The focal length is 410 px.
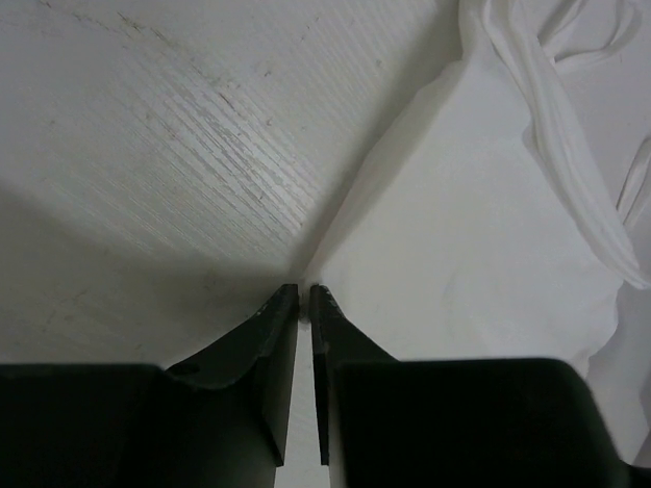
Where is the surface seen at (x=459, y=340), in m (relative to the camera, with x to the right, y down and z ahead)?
(0.076, 0.055, 0.231)

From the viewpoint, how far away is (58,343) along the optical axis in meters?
0.109

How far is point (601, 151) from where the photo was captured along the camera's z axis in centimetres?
27.6

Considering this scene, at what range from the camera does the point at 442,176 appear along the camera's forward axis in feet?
0.608

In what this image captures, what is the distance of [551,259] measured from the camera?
0.272m

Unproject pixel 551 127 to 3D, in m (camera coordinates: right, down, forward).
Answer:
(0.123, -0.064, 0.224)

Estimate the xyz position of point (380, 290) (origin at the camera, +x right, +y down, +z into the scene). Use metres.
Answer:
(0.025, 0.021, 0.182)

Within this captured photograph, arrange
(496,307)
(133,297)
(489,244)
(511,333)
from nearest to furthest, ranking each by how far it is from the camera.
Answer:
(133,297) → (489,244) → (496,307) → (511,333)

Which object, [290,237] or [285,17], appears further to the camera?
[290,237]

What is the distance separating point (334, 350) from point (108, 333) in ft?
0.238

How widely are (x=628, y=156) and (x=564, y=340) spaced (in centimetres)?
14.8

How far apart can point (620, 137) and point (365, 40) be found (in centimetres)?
24.3

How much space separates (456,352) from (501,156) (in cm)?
11.0

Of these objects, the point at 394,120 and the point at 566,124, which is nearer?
the point at 394,120

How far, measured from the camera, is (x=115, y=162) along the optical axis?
10.6 centimetres

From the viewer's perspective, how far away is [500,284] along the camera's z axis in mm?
243

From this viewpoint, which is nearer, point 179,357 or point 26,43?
point 26,43

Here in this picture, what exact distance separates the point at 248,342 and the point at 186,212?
0.166 ft

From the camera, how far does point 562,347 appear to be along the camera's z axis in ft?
1.068

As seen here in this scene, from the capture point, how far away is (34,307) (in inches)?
4.07

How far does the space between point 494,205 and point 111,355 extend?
0.622ft

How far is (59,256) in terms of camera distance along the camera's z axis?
10.4 centimetres

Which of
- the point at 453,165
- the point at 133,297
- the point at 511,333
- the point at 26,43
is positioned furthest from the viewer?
the point at 511,333
